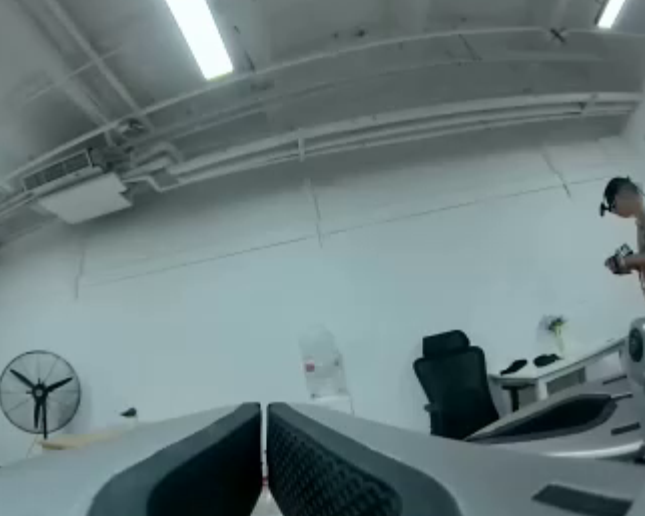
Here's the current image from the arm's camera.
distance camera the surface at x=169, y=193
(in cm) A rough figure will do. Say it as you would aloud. two hundred seventy-nine centimetres
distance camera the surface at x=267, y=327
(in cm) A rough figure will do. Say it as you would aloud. two hundred thirty-two centimetres
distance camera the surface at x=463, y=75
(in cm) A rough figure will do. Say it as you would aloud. two hundred seventy-eight centimetres
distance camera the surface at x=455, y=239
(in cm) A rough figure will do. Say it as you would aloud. two hundred forty-nine centimetres
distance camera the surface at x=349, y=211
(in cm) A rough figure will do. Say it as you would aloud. two hundred sixty-one centimetres
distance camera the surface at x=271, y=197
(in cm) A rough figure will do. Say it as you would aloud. two hundred seventy centimetres
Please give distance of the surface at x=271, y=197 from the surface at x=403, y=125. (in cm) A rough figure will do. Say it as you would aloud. one hundred twenty-eight centimetres
